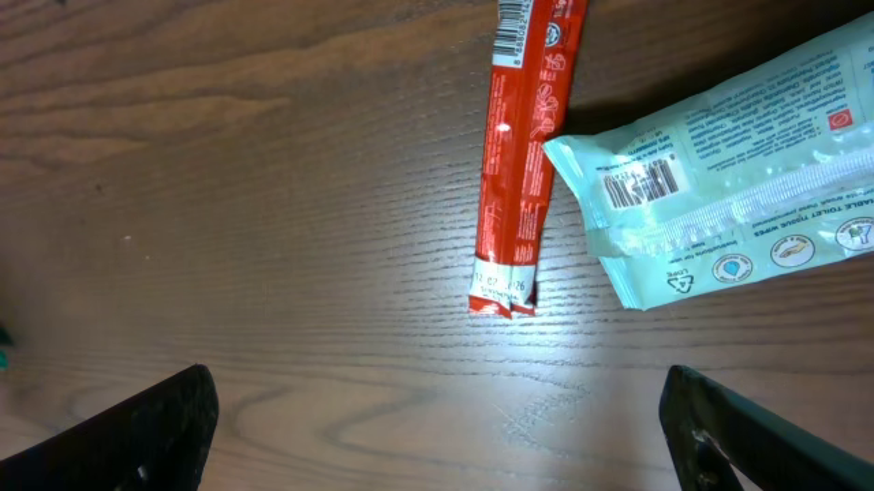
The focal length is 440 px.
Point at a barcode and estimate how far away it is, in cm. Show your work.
Pixel: (647, 183)
Endpoints: (637, 165), (647, 202)
Size in pixels = √((647 − 637)² + (202 − 165)²) = 38 px
Real size ≈ 1.4 cm
Depth = focal length × real size / size in pixels = 440 × 1.4 / 38 = 16.2 cm
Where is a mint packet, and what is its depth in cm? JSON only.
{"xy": [724, 188], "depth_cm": 14.9}
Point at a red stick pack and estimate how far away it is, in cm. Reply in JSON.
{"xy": [541, 22], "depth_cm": 15.4}
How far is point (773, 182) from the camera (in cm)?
14.5
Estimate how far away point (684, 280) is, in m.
0.171
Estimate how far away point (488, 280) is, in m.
0.207
